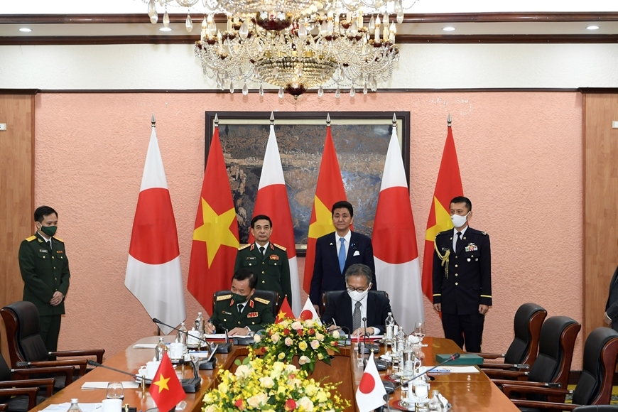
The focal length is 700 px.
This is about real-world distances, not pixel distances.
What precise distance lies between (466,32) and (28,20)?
3.74 metres

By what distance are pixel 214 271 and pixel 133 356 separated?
224cm

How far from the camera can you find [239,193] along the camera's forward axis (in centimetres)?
638

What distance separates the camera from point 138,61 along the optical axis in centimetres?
640

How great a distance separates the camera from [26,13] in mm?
5879

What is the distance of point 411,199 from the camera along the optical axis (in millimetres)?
6352

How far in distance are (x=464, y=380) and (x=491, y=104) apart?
3511mm

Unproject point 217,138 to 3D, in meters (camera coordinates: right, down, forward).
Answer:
(-0.81, -0.60, 6.17)

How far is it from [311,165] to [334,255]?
1075 mm

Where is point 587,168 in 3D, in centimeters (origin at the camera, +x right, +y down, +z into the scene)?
(246, -33, 619)

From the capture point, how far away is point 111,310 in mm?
6414

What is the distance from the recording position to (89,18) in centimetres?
582

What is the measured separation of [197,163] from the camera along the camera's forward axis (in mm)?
6387

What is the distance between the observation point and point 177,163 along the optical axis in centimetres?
639

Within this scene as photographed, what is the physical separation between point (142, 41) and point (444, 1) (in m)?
2.72

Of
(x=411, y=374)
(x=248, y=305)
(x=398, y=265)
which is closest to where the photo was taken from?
(x=411, y=374)

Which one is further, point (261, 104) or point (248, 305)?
point (261, 104)

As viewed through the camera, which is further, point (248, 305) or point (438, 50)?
point (438, 50)

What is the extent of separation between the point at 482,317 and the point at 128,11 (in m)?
3.84

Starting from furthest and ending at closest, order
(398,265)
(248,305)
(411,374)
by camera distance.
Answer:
(398,265) > (248,305) > (411,374)

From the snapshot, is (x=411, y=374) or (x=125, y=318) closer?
(x=411, y=374)

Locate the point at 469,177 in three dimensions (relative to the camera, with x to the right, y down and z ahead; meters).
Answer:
(1.46, -0.25, 6.32)

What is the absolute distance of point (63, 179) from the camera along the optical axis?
637cm
